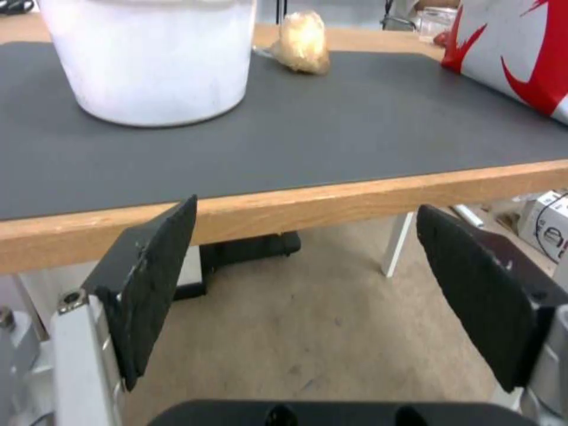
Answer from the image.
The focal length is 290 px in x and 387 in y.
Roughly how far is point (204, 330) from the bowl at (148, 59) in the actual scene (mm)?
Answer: Around 916 millimeters.
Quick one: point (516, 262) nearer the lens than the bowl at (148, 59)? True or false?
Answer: True.
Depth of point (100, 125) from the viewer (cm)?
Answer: Around 28.0 centimeters.
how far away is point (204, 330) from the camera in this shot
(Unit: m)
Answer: Around 1.043 meters.
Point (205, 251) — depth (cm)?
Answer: Around 121.6 centimeters.
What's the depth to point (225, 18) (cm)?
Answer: Around 25.7 centimeters.
